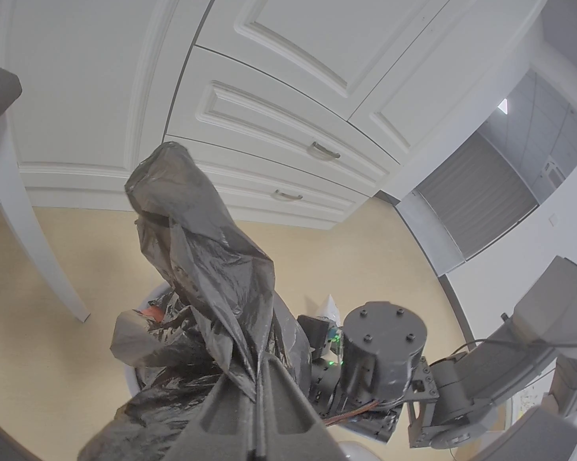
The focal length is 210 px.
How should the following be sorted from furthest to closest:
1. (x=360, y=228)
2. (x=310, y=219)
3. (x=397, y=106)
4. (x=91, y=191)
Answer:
(x=360, y=228) > (x=310, y=219) > (x=397, y=106) > (x=91, y=191)

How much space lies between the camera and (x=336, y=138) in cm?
54.5

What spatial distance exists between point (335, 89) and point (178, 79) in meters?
0.331

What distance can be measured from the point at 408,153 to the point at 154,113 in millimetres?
811

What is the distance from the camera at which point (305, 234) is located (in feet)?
2.969

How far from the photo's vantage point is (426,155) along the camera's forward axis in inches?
70.40

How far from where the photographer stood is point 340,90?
42.9 cm

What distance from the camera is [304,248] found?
83.4cm

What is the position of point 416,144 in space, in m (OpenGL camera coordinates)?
(0.478, 0.320, -0.682)

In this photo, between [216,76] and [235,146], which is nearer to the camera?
[216,76]

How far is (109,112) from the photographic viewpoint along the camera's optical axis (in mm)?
263

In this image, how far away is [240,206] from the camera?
64.8cm

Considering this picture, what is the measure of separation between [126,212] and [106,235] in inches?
3.77

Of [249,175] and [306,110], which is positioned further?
[249,175]

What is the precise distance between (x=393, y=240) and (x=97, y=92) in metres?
1.874

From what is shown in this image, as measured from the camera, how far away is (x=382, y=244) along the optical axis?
1418 mm

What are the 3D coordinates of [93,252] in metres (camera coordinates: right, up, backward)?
(-0.461, -0.043, -0.352)

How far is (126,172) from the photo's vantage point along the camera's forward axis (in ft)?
1.235

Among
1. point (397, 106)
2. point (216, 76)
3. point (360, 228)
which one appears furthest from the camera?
point (360, 228)

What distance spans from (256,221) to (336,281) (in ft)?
1.344

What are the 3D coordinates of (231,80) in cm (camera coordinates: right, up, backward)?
(-9.7, 28.5, -32.9)

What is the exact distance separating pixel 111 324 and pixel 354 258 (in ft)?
3.352

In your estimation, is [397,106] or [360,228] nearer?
[397,106]
